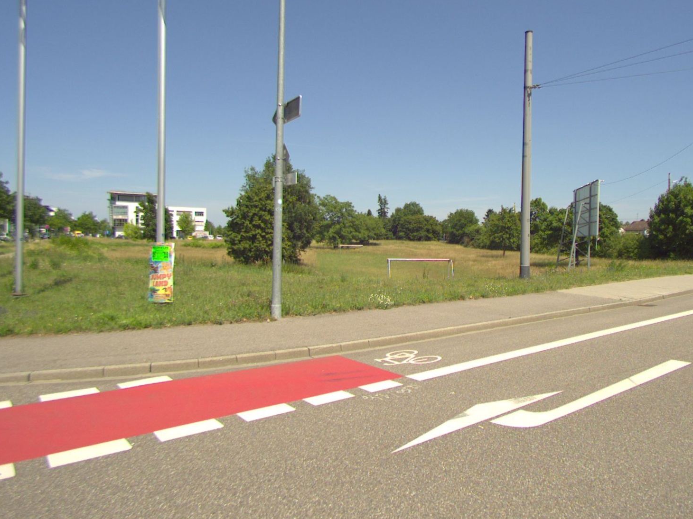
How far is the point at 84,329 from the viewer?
25.6 ft

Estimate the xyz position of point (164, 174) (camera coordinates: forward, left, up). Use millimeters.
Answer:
(10166, 3808, 1728)

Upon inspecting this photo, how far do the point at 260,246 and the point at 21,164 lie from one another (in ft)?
115

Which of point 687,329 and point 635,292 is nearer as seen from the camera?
point 687,329

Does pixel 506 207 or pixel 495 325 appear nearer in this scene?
pixel 495 325

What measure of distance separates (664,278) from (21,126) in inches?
868

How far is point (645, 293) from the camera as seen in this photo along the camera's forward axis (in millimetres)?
14004

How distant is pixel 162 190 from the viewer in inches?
395

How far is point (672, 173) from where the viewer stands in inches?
2491

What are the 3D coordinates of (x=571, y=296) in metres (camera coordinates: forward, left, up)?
(13.09, -6.45, -1.03)

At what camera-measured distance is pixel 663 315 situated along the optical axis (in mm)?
10141

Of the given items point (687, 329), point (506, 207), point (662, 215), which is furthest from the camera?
point (506, 207)

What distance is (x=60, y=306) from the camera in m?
10.2

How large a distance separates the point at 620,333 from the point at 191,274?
15.0 meters

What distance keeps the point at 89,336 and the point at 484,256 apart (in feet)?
239

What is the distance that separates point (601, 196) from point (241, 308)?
32477mm

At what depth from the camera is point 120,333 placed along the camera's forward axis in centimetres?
755

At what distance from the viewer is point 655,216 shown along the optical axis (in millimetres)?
62290

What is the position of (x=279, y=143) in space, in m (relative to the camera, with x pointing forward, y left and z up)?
(8.76, 1.22, 2.06)

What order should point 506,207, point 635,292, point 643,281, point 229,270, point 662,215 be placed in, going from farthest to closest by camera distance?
point 506,207 > point 662,215 > point 229,270 > point 643,281 > point 635,292

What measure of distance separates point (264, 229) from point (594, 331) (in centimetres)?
4071

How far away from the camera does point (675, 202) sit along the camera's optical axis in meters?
58.4

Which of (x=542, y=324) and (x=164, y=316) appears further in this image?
(x=542, y=324)
